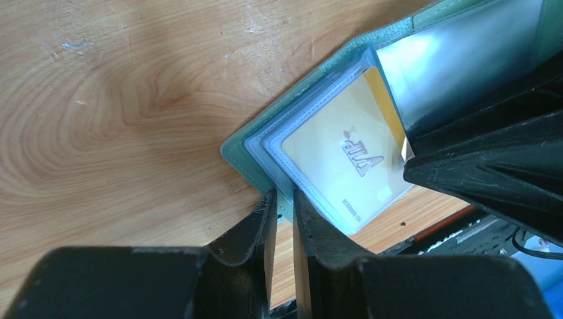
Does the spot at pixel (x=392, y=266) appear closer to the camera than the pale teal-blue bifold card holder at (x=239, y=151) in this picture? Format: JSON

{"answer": true}

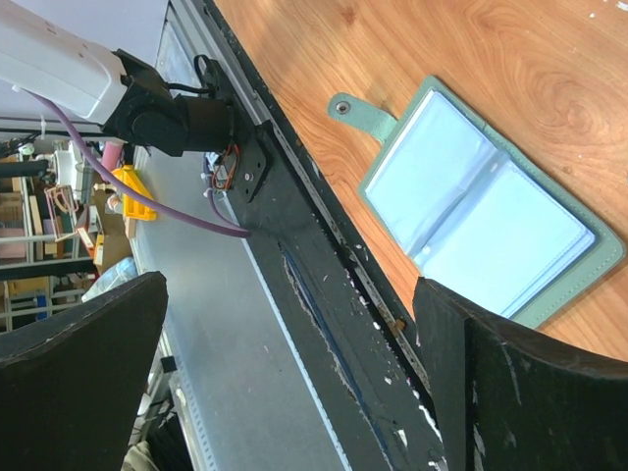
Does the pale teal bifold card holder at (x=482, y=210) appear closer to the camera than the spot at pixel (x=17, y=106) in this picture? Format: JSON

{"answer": true}

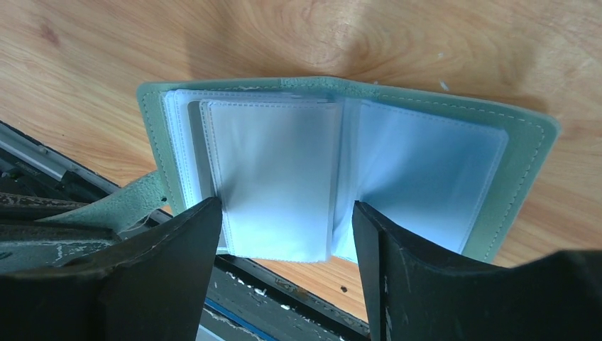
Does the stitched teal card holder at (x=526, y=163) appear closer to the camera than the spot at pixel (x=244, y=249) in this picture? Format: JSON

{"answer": true}

